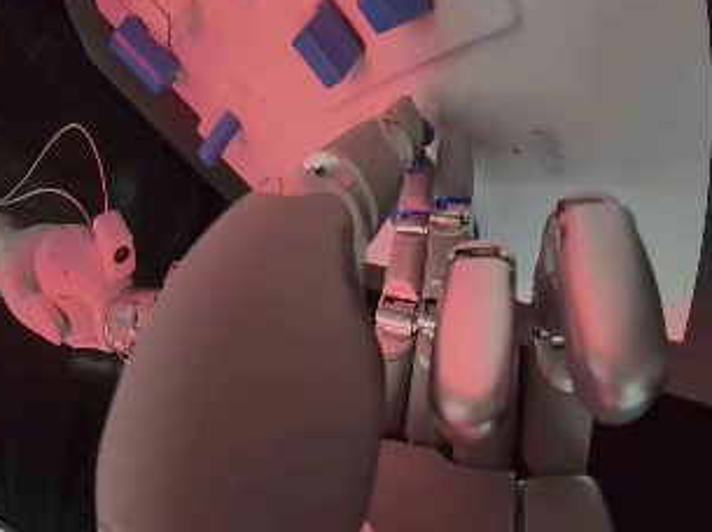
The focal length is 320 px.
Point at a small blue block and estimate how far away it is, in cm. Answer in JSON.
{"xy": [330, 47], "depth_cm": 10.6}
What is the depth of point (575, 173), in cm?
10.5
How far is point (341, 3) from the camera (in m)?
0.103
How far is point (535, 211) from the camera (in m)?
0.135
